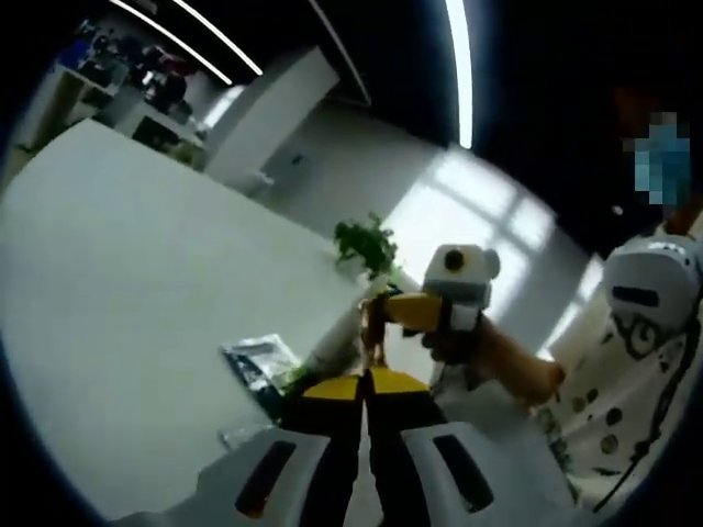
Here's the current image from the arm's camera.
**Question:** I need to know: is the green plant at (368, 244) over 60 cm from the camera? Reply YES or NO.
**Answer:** YES

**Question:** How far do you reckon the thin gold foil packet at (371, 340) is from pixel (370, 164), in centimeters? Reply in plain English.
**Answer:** Pixel (370, 164) lies at a distance from the thin gold foil packet at (371, 340) of about 308.4 cm.

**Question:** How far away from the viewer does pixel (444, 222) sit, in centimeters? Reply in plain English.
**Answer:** Pixel (444, 222) is at a depth of 251.7 cm.

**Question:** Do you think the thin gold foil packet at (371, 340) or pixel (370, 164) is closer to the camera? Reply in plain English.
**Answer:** Measured from the camera, the closer of the thin gold foil packet at (371, 340) and pixel (370, 164) is the thin gold foil packet at (371, 340).

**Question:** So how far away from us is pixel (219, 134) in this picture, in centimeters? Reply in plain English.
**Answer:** From the viewpoint of this photo, pixel (219, 134) is 215.0 cm away.

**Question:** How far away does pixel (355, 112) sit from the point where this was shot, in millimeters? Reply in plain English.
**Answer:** The distance from the camera to pixel (355, 112) is 3128 mm.

